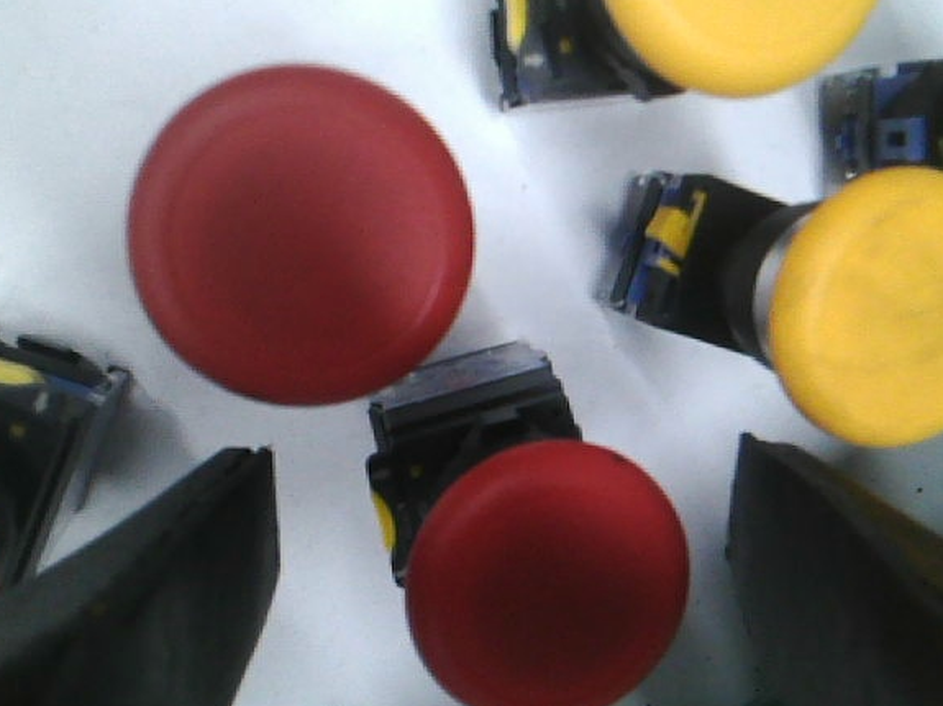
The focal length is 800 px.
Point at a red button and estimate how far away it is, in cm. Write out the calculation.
Pixel: (300, 235)
Edges: (130, 235), (473, 235)
Size in pixels = 473 - 130 = 343 px
Physical size ≈ 3.7 cm
Depth = focal length · physical size / size in pixels = 800 · 3.7 / 343 = 8.6 cm
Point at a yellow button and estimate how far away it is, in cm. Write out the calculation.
Pixel: (730, 27)
Edges: (617, 27), (860, 27)
Size in pixels = 860 - 617 = 243 px
Physical size ≈ 3.1 cm
Depth = focal length · physical size / size in pixels = 800 · 3.1 / 243 = 10.2 cm
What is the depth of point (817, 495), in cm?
9.6
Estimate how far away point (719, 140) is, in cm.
18.0
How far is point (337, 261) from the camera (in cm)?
9.0
